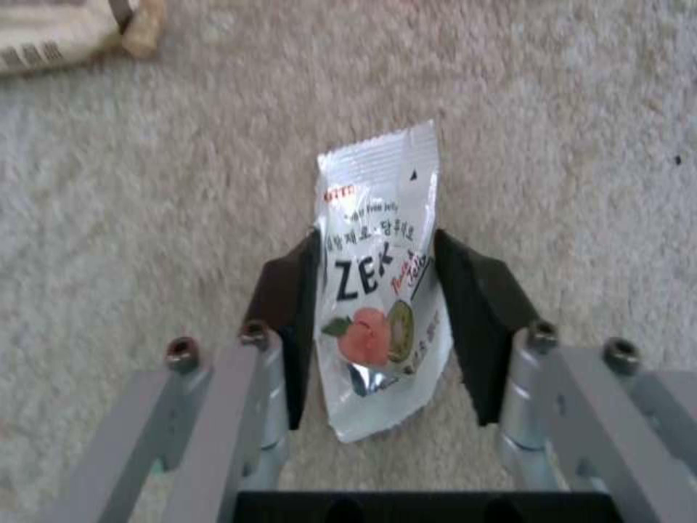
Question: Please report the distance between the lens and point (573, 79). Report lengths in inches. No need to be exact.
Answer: 6

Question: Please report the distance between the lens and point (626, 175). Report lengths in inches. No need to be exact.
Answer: 5

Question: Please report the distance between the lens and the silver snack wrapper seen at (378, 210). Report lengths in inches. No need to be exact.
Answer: 5

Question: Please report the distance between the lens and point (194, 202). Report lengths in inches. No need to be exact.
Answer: 5

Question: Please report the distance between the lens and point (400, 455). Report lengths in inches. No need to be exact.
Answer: 5

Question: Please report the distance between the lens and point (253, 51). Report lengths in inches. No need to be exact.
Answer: 5

